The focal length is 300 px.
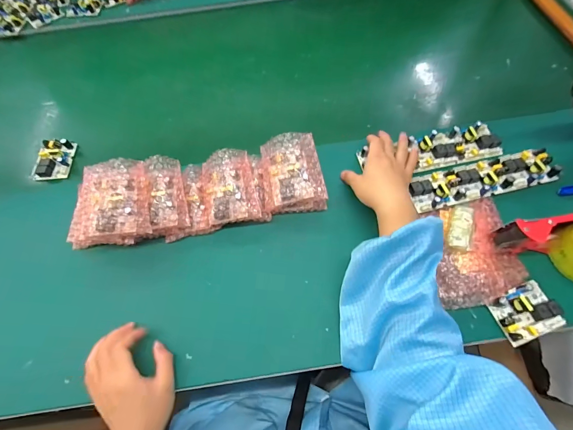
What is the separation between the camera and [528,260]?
0.480 metres

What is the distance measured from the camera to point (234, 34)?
75.1cm

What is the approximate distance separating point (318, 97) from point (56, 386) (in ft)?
2.747

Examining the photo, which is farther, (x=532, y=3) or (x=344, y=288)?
(x=532, y=3)

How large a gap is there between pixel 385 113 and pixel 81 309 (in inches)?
31.41

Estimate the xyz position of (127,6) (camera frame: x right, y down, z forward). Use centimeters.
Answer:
(-42.5, -55.5, 79.4)

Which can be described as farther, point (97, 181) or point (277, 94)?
point (277, 94)

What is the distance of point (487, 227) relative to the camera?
1.486 ft

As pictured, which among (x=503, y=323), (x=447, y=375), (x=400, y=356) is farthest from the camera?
(x=503, y=323)

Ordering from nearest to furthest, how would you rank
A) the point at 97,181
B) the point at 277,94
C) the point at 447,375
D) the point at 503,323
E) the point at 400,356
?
1. the point at 447,375
2. the point at 400,356
3. the point at 503,323
4. the point at 97,181
5. the point at 277,94

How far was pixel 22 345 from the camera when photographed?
60.2 centimetres

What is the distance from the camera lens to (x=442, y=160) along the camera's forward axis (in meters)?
0.507

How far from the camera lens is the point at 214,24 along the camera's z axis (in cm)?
77.5

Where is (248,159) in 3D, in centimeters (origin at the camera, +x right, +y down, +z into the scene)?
(-6.0, -8.8, 47.6)

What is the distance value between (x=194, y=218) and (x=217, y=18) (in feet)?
2.024

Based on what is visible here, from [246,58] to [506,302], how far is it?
0.699m

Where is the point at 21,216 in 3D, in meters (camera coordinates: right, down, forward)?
(-0.514, 0.002, 0.578)

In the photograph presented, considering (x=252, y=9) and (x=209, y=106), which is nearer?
(x=209, y=106)

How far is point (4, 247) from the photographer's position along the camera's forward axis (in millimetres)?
559

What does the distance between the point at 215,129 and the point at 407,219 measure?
1.396ft

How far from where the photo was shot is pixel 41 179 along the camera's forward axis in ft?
1.835

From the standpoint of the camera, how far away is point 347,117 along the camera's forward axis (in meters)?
0.597

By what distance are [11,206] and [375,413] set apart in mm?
707
